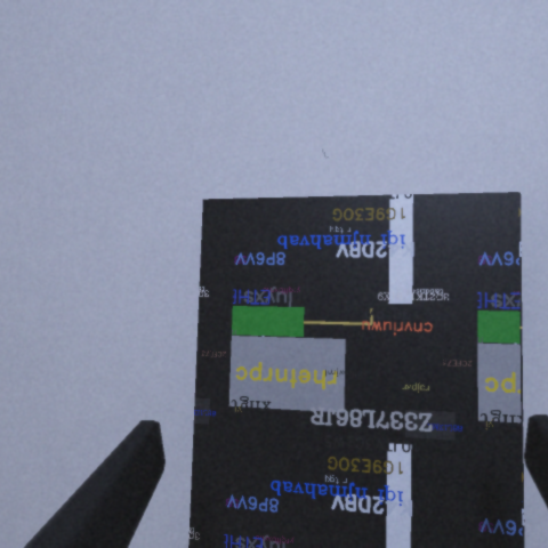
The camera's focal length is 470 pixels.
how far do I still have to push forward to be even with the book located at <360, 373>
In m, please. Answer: 0.056 m
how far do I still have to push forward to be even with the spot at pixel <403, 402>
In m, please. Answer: 0.050 m
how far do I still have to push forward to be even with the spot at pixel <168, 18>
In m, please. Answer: 0.154 m
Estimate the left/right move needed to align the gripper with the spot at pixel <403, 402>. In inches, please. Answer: right: 1.0 in
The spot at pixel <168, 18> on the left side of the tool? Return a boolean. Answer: true
